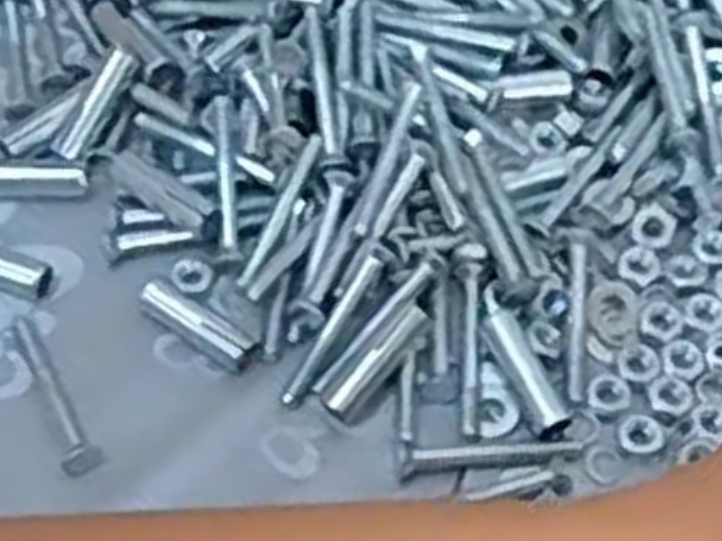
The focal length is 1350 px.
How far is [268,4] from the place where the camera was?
1.487 ft

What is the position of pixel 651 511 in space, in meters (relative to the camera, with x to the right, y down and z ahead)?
(0.065, 0.054, 0.300)

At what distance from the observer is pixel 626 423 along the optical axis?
0.395 meters

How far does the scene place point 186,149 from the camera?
0.442 metres

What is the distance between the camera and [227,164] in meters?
0.427

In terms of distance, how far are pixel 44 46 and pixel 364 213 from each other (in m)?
0.139

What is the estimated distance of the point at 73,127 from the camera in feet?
1.434

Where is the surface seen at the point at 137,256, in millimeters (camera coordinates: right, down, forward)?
(-70, -4, 420)

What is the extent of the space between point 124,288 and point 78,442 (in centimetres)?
5.7

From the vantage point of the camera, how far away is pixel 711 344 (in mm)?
412

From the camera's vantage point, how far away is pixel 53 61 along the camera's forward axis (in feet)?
1.513

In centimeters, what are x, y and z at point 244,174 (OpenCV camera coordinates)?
(-3.8, -3.1, 43.7)

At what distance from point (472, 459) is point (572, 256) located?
78mm

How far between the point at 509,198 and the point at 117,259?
0.409 ft

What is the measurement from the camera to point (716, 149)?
17.82 inches

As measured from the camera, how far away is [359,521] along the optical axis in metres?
0.309
